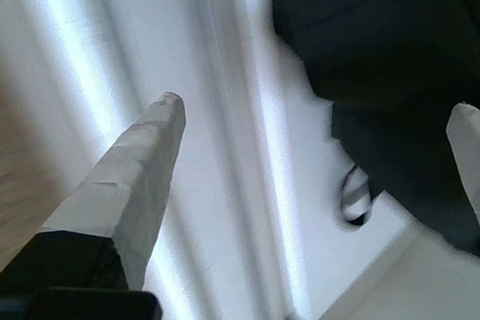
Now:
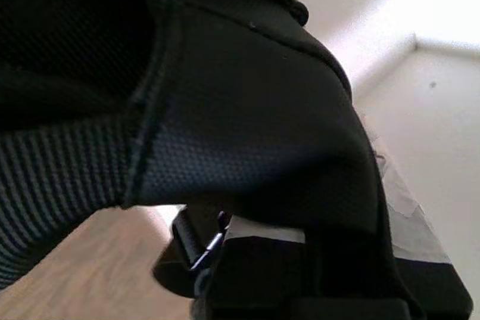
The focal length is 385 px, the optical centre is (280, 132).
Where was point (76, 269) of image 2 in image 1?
out of view
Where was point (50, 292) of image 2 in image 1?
out of view
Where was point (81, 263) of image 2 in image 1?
out of view
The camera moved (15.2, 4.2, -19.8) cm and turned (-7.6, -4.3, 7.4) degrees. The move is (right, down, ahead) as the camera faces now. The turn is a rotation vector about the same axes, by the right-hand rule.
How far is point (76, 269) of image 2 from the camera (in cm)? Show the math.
In image 1: out of view, so can't triangulate
Depth by eye ~ 47.7 cm
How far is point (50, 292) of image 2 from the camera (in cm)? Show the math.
In image 1: out of view, so can't triangulate
Depth by eye ~ 46.1 cm
